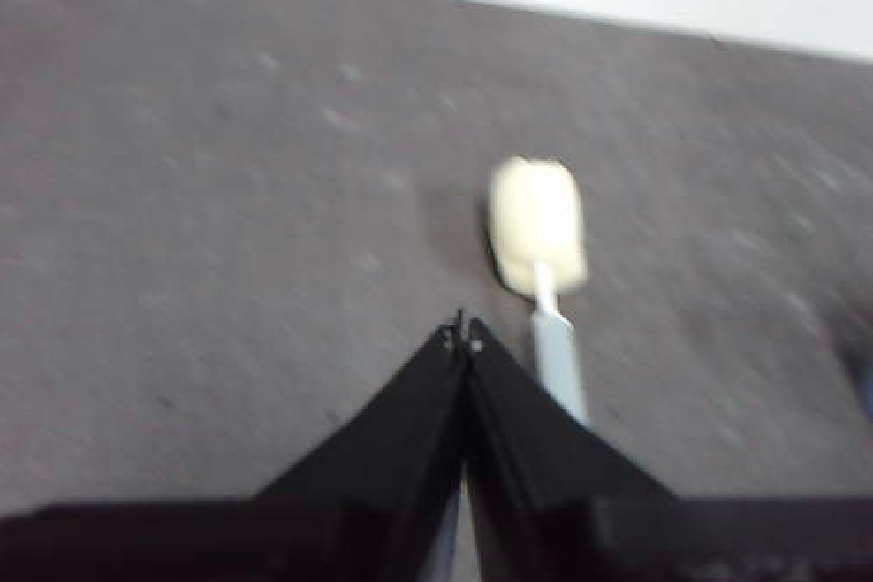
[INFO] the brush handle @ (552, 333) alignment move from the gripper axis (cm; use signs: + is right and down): [4.7, 15.0]
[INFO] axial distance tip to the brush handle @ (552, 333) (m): 0.252
